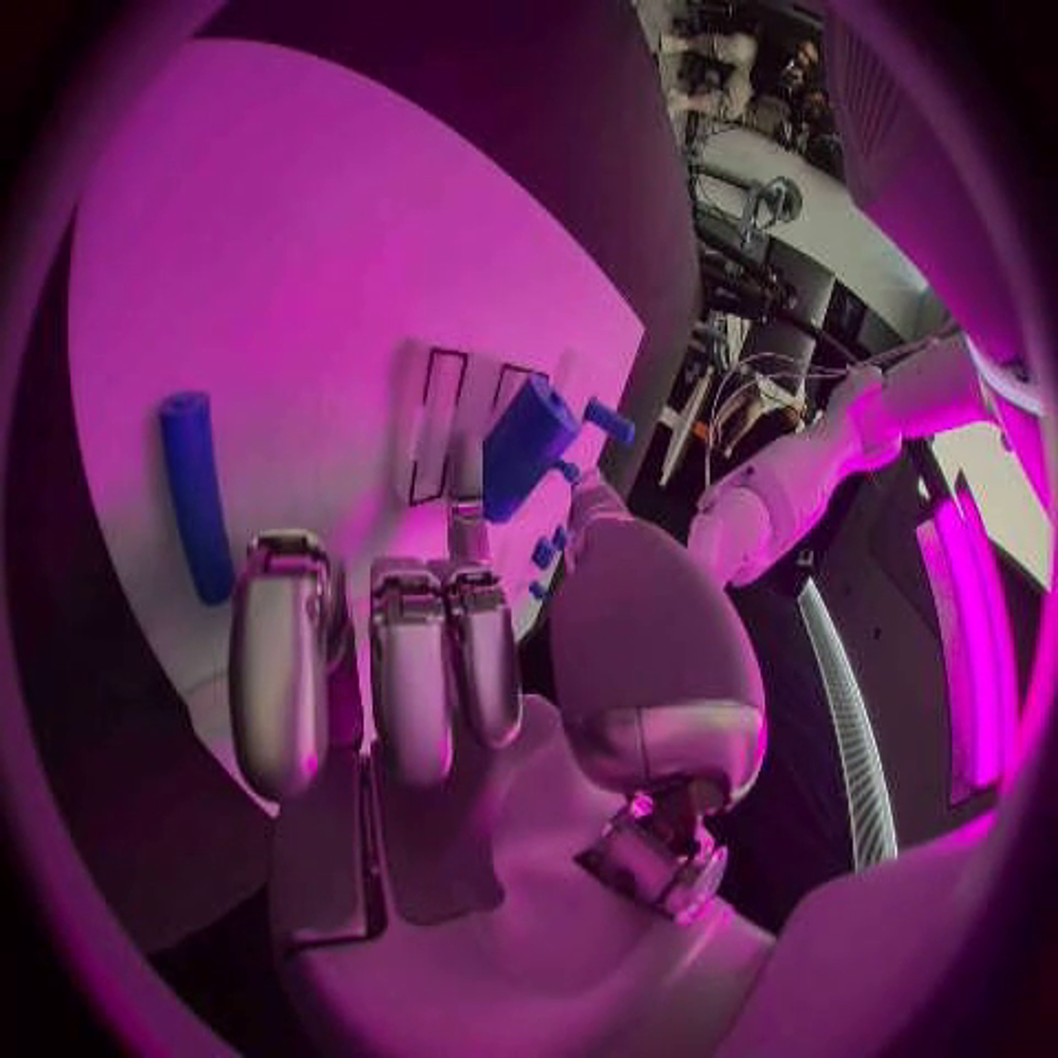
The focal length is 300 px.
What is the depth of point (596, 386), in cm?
25.3
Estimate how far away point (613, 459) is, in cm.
41.8
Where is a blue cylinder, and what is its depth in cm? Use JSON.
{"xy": [538, 424], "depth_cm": 12.9}
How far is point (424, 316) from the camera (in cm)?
10.0
